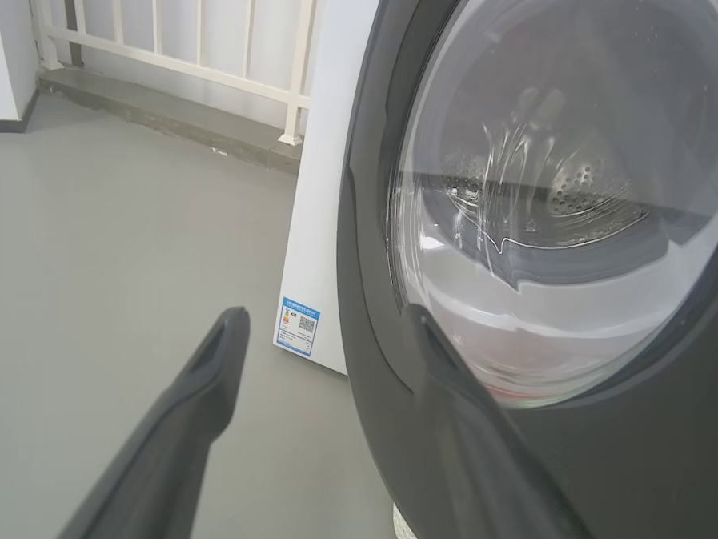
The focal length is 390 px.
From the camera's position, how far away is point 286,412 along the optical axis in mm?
624

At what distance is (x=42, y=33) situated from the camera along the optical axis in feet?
3.945

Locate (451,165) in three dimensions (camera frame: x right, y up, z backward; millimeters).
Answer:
(106, 122, -466)

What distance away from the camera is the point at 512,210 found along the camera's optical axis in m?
0.496

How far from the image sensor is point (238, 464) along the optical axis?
1.758ft

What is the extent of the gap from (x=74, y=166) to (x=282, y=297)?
0.906 meters

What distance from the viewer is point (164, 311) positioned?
0.719 metres

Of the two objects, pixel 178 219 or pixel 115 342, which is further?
pixel 178 219

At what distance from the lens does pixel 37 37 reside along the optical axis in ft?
3.951

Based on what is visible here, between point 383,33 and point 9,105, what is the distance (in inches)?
52.36

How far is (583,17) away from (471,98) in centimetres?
12.0

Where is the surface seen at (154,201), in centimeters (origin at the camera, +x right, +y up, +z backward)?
(-55.1, 18.3, -100.5)

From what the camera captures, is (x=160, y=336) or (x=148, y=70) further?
(x=148, y=70)

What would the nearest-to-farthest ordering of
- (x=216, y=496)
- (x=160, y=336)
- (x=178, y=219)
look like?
(x=216, y=496) < (x=160, y=336) < (x=178, y=219)

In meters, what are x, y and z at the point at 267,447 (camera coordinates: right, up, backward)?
(-0.132, -0.256, -0.567)

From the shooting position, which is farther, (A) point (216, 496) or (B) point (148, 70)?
(B) point (148, 70)

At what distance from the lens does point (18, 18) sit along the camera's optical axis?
1.069 metres

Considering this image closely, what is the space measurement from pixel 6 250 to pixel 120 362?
406 mm

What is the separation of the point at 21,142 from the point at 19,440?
1.096 meters

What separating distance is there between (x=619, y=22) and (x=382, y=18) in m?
0.221

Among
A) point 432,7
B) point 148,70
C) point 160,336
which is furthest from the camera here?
point 148,70

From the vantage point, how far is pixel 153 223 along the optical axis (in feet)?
3.041

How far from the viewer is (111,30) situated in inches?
46.79
